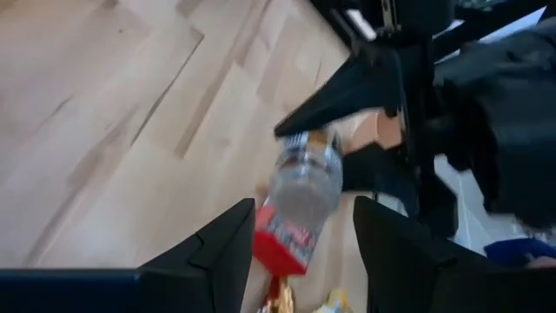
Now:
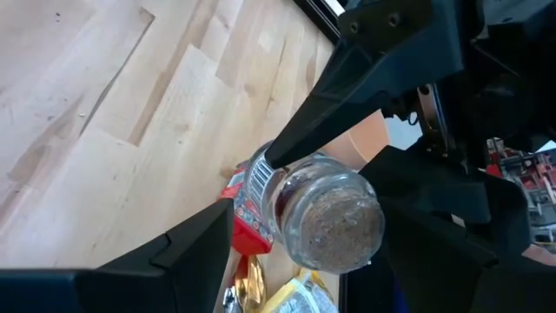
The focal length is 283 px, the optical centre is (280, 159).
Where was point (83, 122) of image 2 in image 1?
[135, 132]
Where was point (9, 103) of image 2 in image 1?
[74, 111]
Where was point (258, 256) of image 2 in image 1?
[289, 279]
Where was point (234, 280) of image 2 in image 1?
[265, 300]
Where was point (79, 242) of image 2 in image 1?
[124, 249]
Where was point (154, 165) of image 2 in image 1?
[196, 178]
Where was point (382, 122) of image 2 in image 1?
hidden
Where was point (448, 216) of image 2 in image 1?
moved
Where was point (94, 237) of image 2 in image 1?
[137, 246]
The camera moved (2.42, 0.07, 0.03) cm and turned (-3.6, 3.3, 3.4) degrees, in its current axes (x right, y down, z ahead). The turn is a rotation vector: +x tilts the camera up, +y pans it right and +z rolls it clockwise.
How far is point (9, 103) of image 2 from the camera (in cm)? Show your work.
Same point in image 1: (74, 111)
Lens distortion: small
Without the rotation = (74, 111) rotated by (3.6, -3.3, -3.4) degrees = (42, 103)
Disparity in x = 42 - 9 = 33 px
Pixels from centre = 42 - 280 = -238 px
Depth = (focal length · move right - pixels from centre · move ahead) / disparity = (283 · 2.42 - (-238) · 0.03) / 33 = (684.86 - (-7.14)) / 33 = 692 / 33 = 21.0 cm
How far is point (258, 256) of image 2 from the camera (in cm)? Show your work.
Same point in image 1: (289, 279)
Lens distortion: small
Without the rotation = (289, 279) rotated by (3.6, -3.3, -3.4) degrees = (279, 258)
Disparity in x = 279 - 258 = 21 px
Pixels from centre = 279 - 280 = -1 px
Depth = (focal length · move right - pixels from centre · move ahead) / disparity = (283 · 2.42 - (-1) · 0.03) / 21 = (684.86 - (-0.03)) / 21 = 684.89 / 21 = 32.6 cm
